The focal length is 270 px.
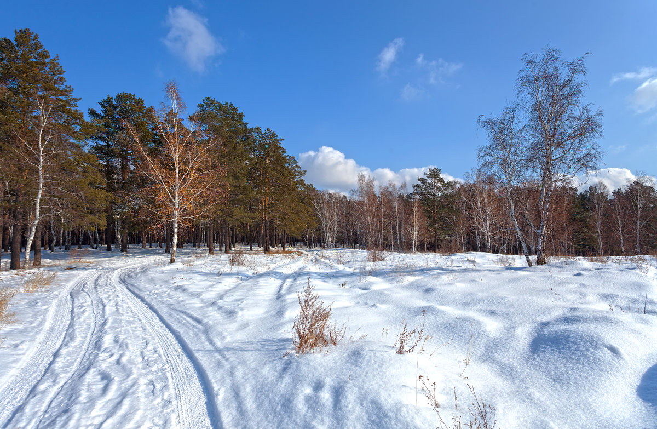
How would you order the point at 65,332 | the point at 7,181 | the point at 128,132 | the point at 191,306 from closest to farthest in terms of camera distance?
the point at 65,332 → the point at 191,306 → the point at 7,181 → the point at 128,132

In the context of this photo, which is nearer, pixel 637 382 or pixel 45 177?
pixel 637 382

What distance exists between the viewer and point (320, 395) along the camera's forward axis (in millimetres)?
2799

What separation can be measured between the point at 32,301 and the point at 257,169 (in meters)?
20.0

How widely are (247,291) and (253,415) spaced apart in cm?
542

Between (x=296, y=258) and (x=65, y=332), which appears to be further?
(x=296, y=258)

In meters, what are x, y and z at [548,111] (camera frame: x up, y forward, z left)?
(3.42, 9.12, -7.30)

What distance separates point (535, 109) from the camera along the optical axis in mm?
9469

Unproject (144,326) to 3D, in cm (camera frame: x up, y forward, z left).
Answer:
(-215, 527, 352)

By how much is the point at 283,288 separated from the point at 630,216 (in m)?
40.1

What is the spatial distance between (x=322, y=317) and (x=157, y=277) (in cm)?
951

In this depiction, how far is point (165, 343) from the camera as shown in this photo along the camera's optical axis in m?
4.47

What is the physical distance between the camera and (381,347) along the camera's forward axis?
12.3 ft

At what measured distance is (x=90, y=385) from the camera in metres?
3.20

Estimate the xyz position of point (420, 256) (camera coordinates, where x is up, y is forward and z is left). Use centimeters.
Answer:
(-244, 1591, -531)

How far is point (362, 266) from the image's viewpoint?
11.7 m

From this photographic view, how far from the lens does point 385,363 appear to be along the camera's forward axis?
3229 millimetres

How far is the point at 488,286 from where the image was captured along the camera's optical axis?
6.48m

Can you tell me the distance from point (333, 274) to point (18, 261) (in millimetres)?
17547

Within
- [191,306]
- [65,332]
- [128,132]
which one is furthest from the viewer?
[128,132]

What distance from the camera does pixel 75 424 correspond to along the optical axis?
8.36 ft

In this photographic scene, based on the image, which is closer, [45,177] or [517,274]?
[517,274]

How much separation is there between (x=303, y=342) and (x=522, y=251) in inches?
1536
